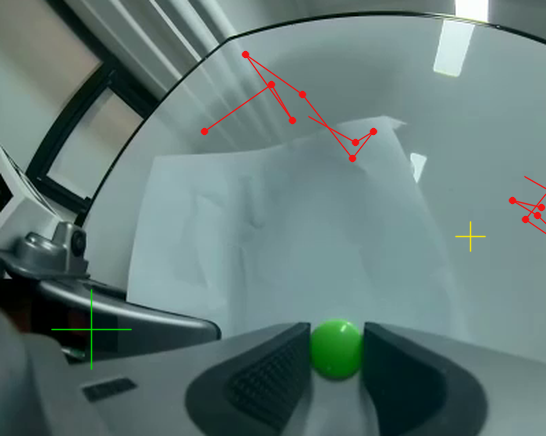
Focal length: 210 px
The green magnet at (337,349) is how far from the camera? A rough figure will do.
About 4 inches.
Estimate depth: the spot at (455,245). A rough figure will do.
The camera is 3 inches from the spot at (455,245).
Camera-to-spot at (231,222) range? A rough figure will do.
That's 7 inches.
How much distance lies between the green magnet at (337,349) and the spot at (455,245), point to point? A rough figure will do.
roughly 4 inches
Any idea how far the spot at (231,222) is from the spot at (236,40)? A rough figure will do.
Roughly 21 inches.
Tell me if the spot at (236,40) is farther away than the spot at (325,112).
yes
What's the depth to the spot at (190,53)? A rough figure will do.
Looks like 44 inches.
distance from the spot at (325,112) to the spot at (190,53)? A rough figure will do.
About 57 inches.
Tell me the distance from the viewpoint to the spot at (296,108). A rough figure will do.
I'd estimate 8 inches.
